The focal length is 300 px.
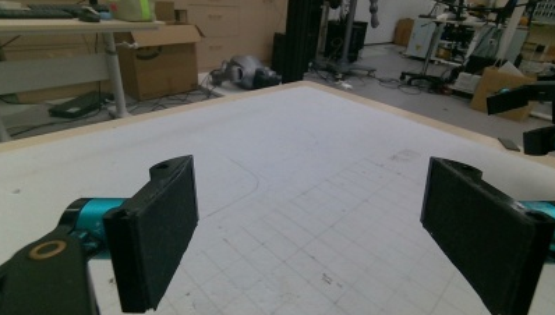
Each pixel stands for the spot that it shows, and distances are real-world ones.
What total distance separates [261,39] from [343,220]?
3.284 m

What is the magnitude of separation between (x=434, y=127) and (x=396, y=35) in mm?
5552

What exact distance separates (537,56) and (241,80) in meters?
3.974

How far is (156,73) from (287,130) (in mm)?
2157

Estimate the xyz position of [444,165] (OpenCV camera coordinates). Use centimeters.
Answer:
(5.1, 0.2, 9.1)

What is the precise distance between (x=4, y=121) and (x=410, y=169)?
7.626 ft

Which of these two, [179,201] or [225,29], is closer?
[179,201]

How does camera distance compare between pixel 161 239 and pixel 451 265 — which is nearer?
pixel 161 239

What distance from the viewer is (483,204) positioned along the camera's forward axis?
0.072m

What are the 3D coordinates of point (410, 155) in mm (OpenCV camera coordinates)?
(179, -3, 404)

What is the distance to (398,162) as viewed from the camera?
0.383 metres

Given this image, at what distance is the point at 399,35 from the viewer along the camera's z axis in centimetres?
528.4

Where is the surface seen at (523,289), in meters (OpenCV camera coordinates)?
(0.051, 0.027, 0.062)

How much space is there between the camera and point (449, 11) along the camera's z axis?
11.762ft

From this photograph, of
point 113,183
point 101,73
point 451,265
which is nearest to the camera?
point 451,265

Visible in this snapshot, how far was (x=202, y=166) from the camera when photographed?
1.109 feet

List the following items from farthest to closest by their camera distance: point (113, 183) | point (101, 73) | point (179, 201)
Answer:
point (101, 73)
point (113, 183)
point (179, 201)

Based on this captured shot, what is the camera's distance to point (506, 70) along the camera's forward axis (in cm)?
263.3

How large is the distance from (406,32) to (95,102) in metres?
5.003

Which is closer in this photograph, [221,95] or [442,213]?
[442,213]

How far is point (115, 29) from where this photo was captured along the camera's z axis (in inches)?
52.29

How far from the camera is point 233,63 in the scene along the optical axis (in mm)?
2606

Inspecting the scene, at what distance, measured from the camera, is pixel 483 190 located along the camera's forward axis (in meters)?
0.074
